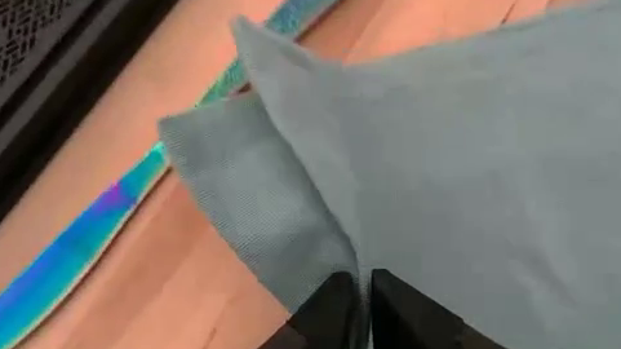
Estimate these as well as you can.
<question>Tell me which way, left or right, the TCP should go for the blue knife seen at (87, 242).</question>
<answer>Left.</answer>
<question>Estimate the left/right move needed to align the gripper with the napkin seen at (322, 247).</question>
<answer>1.0 cm to the left.</answer>
<question>Question for the scene: gripper goes 3.4 cm ahead in its facing direction — is the blue knife seen at (87, 242) still beyond it? Yes or no?</question>
<answer>Yes.</answer>
<question>In gripper-forward terms, how far away is the napkin seen at (322, 247) from the tips?</question>
<answer>3.6 cm.</answer>
